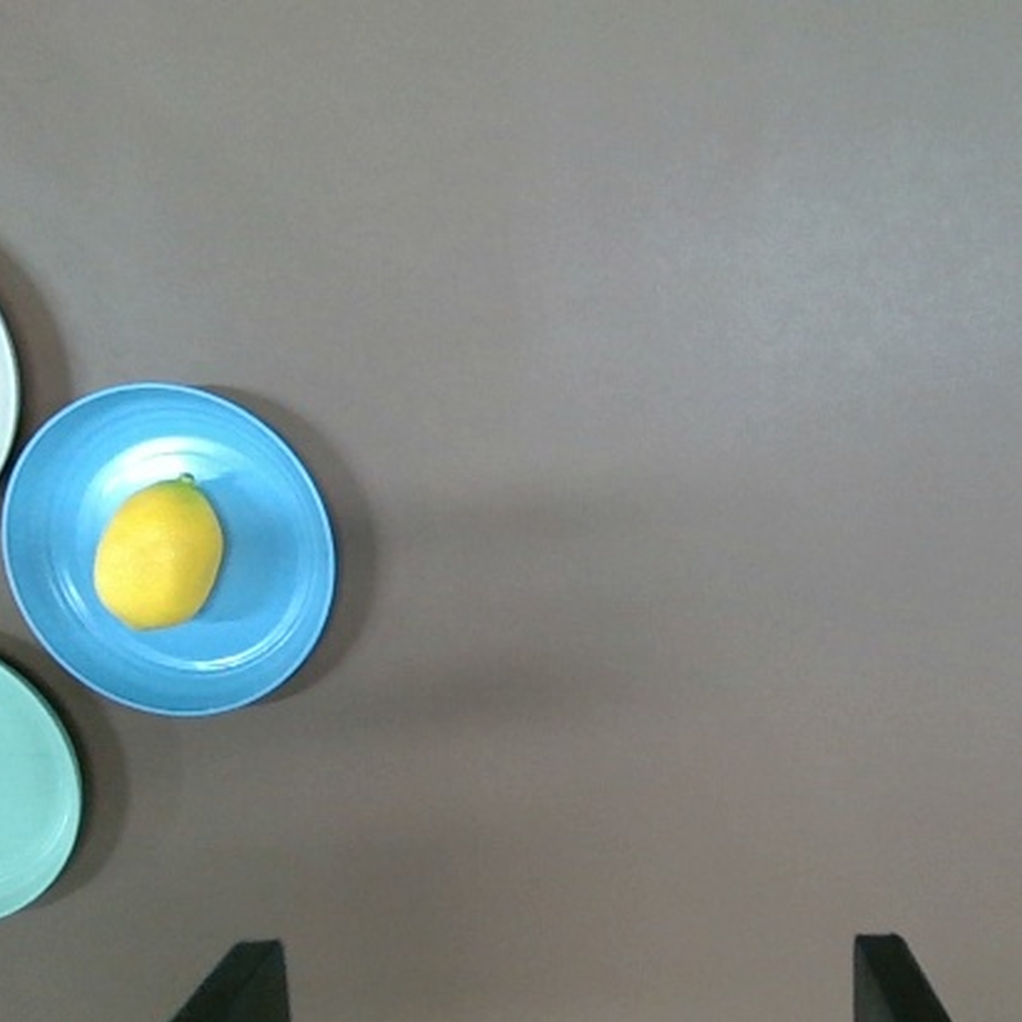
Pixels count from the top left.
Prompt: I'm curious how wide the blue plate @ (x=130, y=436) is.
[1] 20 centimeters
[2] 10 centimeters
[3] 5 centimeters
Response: 1

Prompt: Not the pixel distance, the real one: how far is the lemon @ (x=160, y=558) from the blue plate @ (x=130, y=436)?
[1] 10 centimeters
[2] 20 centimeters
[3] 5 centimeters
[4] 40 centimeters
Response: 1

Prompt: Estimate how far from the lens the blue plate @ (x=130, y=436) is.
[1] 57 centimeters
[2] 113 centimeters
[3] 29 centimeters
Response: 1

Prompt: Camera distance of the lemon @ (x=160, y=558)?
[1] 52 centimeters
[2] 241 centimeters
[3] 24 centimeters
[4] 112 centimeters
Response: 1

